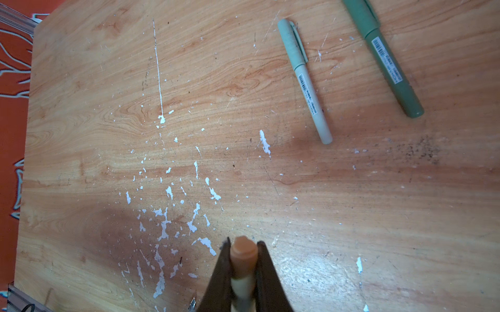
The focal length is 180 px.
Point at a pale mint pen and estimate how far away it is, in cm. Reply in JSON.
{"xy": [290, 38], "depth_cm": 19.0}
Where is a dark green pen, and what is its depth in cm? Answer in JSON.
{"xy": [363, 15], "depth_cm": 16.2}
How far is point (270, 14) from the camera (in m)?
0.212
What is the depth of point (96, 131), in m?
0.356
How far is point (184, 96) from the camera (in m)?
0.261
